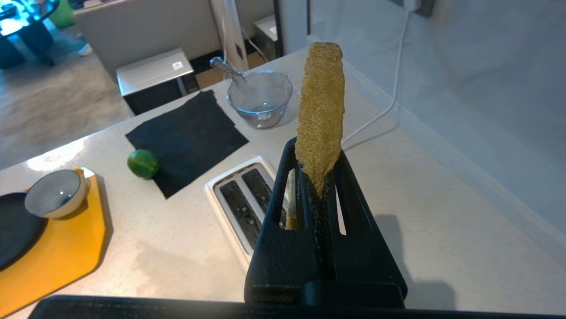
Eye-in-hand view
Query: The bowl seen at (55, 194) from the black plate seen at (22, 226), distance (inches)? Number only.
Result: 3.5
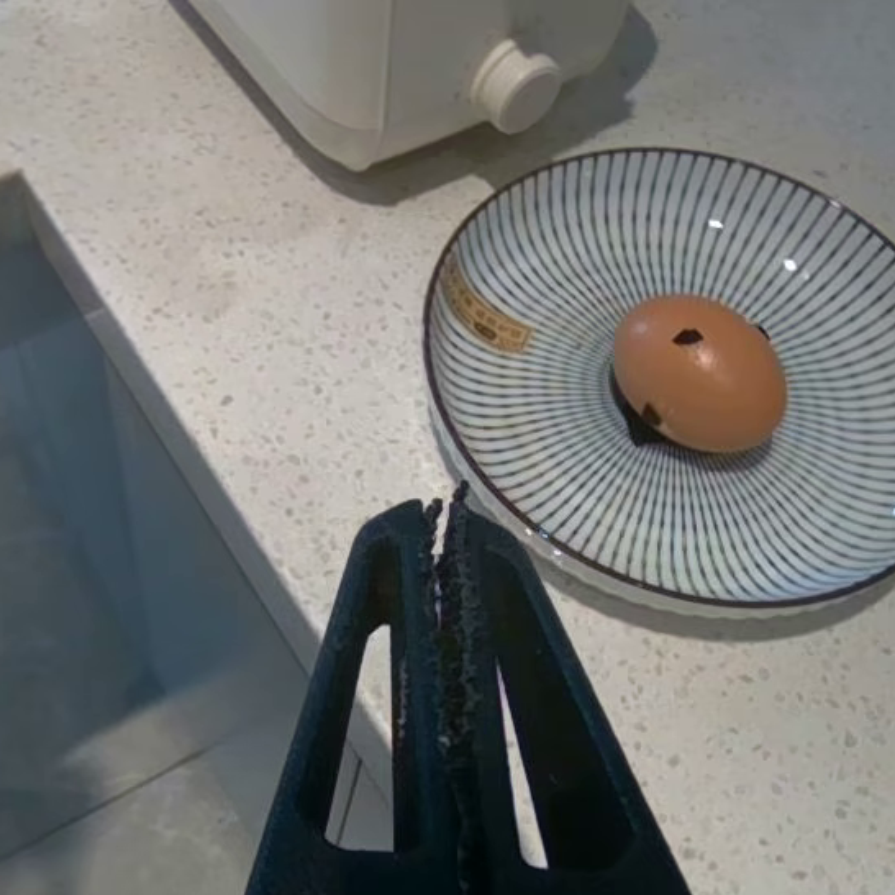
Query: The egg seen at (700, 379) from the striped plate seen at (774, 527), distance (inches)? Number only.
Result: 2.2
